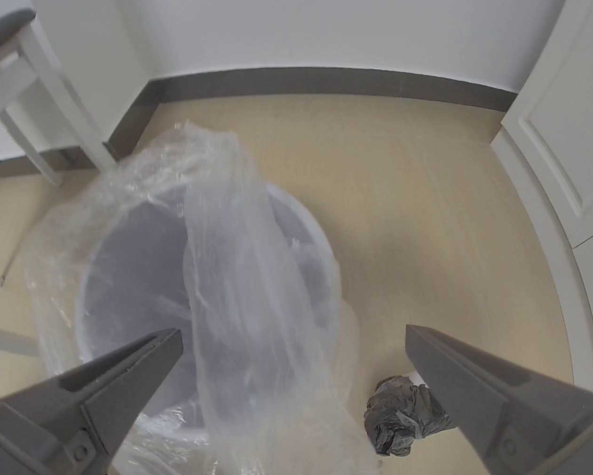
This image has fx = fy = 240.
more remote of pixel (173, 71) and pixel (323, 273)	pixel (173, 71)
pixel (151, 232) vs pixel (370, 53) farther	pixel (370, 53)
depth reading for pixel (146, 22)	42.3 cm
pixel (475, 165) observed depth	56.4 cm
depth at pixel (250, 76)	61.5 cm
